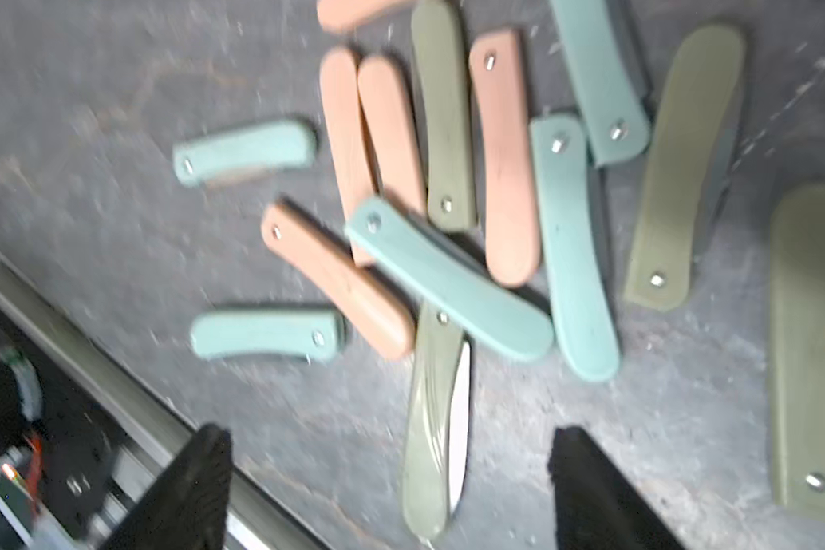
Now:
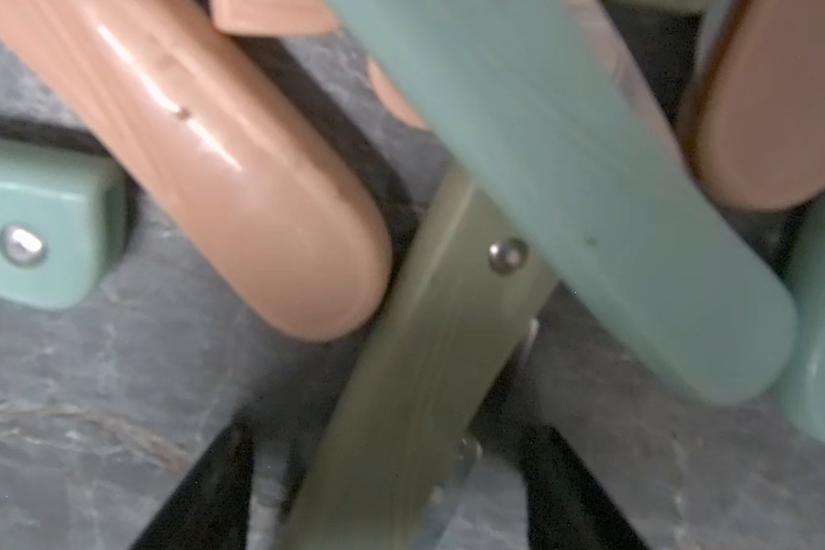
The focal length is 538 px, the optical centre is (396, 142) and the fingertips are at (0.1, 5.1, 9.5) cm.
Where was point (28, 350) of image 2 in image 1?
[322, 386]
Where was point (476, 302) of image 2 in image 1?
[439, 337]
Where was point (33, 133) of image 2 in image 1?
[320, 307]
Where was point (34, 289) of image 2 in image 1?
[321, 352]
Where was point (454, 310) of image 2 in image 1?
[433, 341]
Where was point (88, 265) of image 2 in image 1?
[334, 342]
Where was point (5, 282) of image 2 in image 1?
[314, 352]
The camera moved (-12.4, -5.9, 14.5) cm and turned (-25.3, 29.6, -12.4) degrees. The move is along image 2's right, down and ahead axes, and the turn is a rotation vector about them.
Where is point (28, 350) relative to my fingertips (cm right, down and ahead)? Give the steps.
Match in image 1: (322, 386)
Lens distortion: small, but non-square pixels can throw off triangulation
Estimated depth ≈ 8.9 cm
Right of the camera ≈ -6.1 cm
Down from the camera ≈ 3.2 cm
Offset = (right, down, depth) - fingertips = (-6.1, 3.2, 8.9) - (0.1, 5.1, 9.5) = (-6.2, -1.9, -0.6) cm
If I closed now, would that point be between the fingertips? no
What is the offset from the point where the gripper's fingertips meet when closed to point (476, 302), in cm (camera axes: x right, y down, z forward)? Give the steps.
Match in image 1: (439, 337)
Lens distortion: small
Without the rotation = (439, 337) rotated by (25.3, -29.6, 12.4) degrees = (128, 68)
Shift in x = 128 - 476 = -348 px
Pixels from centre = 128 - 396 = -268 px
Depth = (focal length · move right - pixels from centre · move ahead) / shift = (538 · (-12.4) - (-268) · 14.5) / (-348) = (-6671.2 - (-3886)) / (-348) = -2785.2 / (-348) = 8.0 cm
Right of the camera ≈ 1.2 cm
Down from the camera ≈ 2.2 cm
Offset = (right, down, depth) - fingertips = (1.2, 2.2, 8.0) - (0.1, 5.1, 9.5) = (1.1, -2.9, -1.5) cm
If I closed now, would that point be between the fingertips? no
